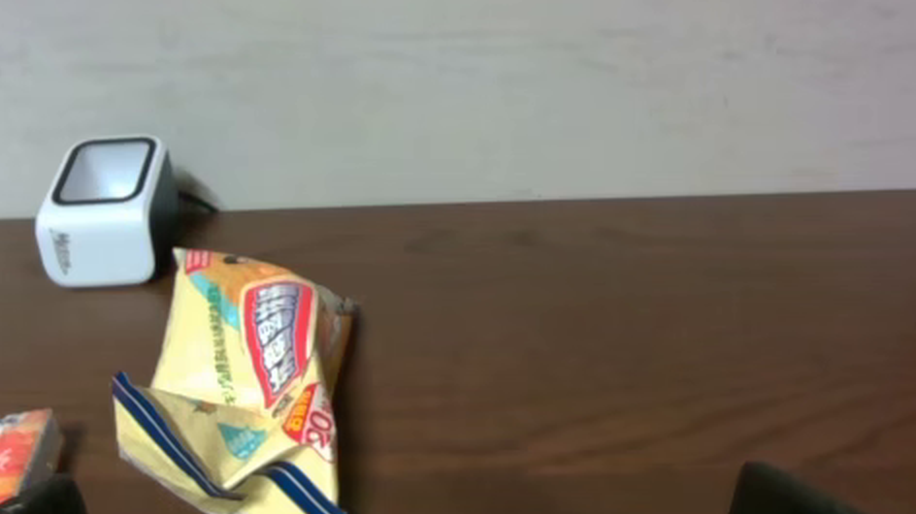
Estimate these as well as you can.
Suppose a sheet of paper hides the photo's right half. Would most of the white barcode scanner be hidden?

no

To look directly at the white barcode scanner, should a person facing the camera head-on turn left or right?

right

